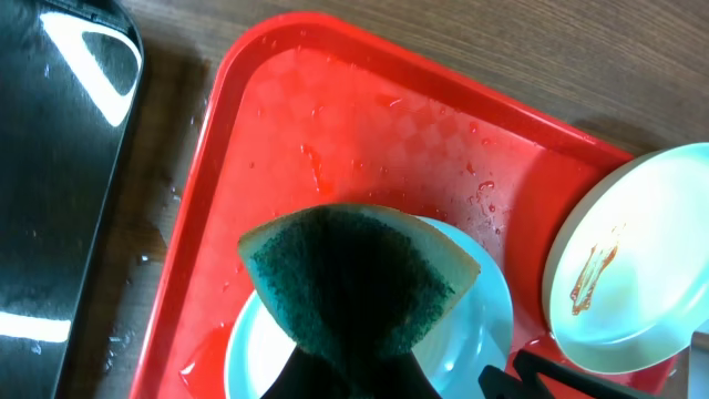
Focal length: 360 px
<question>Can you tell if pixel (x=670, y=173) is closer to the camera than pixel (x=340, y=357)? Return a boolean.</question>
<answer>false</answer>
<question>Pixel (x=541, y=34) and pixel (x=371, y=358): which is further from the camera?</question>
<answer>pixel (x=541, y=34)</answer>
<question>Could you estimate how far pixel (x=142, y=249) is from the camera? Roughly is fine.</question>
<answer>about 191 millimetres</answer>
